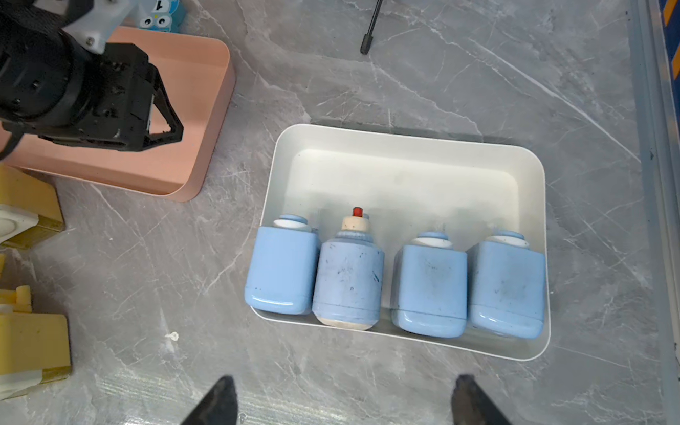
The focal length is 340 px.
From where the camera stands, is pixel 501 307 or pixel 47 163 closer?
pixel 501 307

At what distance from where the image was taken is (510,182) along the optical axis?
37.1cm

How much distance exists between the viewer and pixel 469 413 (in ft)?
0.279

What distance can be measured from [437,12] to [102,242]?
483mm

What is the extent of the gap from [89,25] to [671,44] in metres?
0.655

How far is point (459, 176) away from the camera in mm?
377

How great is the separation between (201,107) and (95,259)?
0.199 meters

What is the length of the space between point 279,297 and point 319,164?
0.536 ft

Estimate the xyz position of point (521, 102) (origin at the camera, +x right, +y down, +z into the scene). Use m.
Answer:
(0.214, -0.122, 0.398)

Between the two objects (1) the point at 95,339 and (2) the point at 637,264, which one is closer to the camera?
(2) the point at 637,264

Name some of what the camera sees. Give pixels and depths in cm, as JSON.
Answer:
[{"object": "white tray", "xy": [395, 165], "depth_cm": 38.5}, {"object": "tabletop", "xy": [395, 58], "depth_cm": 42.6}]

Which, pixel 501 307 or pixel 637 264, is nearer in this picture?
pixel 501 307

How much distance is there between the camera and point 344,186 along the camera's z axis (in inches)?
15.09

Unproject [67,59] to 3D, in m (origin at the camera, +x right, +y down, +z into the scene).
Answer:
(-0.173, -0.091, 0.217)

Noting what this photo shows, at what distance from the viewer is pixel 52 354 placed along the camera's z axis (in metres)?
0.341

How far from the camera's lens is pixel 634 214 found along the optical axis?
35.5 cm

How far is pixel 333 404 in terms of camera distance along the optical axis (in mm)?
331

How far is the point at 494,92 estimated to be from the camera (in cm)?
40.4
